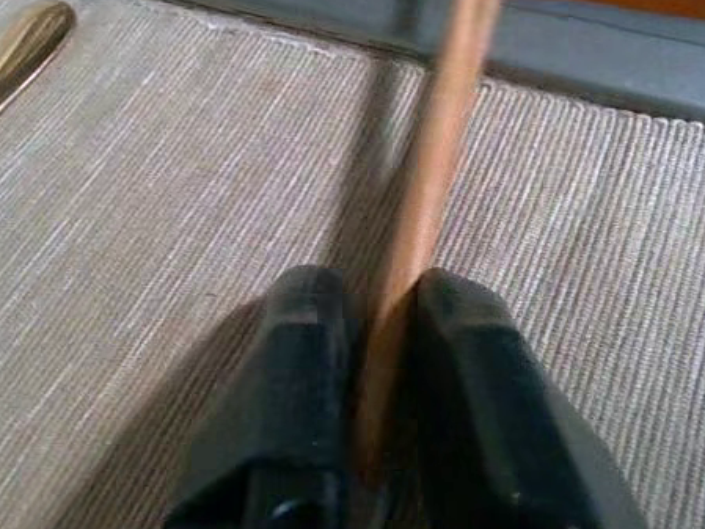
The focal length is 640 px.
**Question:** distance camera the spot at pixel column 631, row 421
**Answer:** Maybe 10.1 centimetres.

**Question:** Relative to the camera, is the chopsticks at column 435, row 165 nearer than the spot at pixel column 376, row 454? (Y/N)
**Answer:** N

**Question:** Find the real distance, not the image one, between the spot at pixel column 631, row 421 and the chopsticks at column 435, row 165.
**Answer:** 5.5 centimetres or so.

**Question:** How far apart are the spot at pixel column 63, row 278 and the spot at pixel column 566, row 123 in real space, point to point?
**Answer:** Around 10.5 centimetres.

